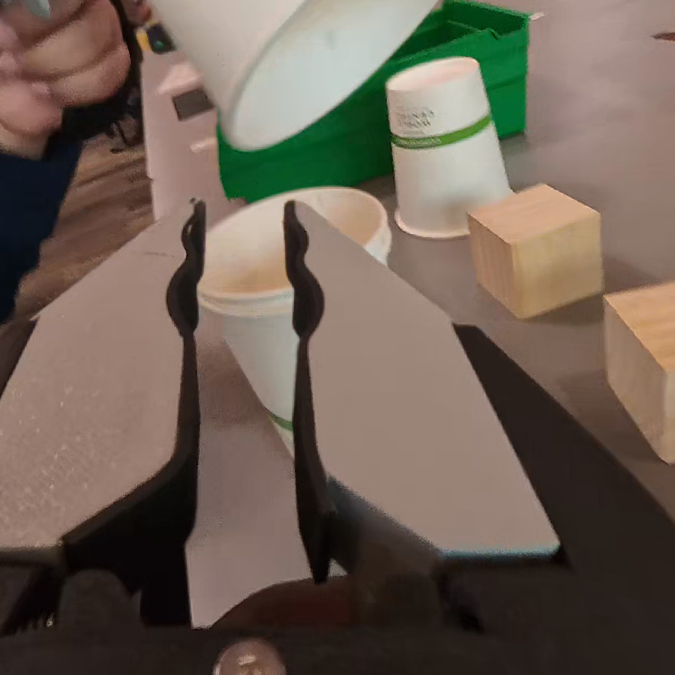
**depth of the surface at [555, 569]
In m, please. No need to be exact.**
From the lens, the surface at [555, 569] is about 0.07 m away.

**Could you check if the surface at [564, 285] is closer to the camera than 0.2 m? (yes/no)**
no

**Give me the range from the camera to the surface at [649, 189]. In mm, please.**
Measured from the camera, the surface at [649, 189] is 443 mm away.

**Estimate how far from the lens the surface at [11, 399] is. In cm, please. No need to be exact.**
From the lens, the surface at [11, 399] is about 8 cm away.

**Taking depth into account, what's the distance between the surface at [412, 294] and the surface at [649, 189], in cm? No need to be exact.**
Measured point to point, the surface at [412, 294] and the surface at [649, 189] are 40 cm apart.

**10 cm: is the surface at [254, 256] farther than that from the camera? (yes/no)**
yes

